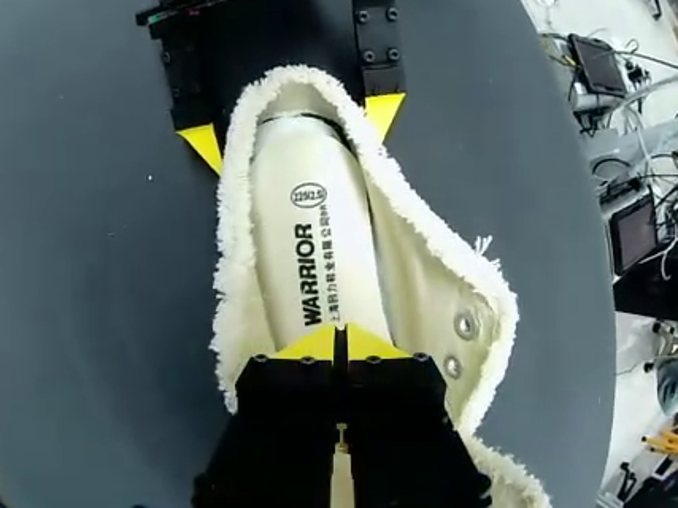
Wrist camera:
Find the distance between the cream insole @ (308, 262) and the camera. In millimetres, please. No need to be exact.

134 mm

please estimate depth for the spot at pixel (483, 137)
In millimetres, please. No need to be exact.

194 mm

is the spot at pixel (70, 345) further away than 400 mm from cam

Nope

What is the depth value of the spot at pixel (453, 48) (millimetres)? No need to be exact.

188 mm

